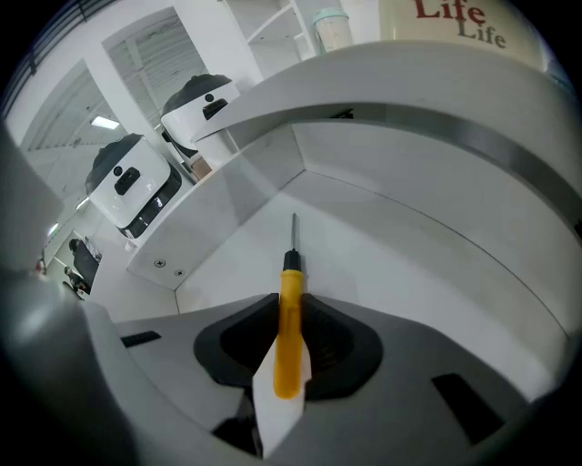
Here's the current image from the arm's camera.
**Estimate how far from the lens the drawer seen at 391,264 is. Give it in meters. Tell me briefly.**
Close to 0.104 m.

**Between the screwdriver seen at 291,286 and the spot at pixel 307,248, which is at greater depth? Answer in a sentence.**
It's the spot at pixel 307,248.

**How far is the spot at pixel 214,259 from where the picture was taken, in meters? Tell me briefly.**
Maybe 0.166 m.

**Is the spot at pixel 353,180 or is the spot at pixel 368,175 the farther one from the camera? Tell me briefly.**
The spot at pixel 353,180, by depth.

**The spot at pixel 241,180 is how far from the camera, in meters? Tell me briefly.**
Depth: 0.156 m.

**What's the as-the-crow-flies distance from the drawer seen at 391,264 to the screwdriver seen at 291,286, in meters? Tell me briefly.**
Straight line: 0.090 m.

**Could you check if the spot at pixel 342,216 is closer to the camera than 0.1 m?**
Nope.

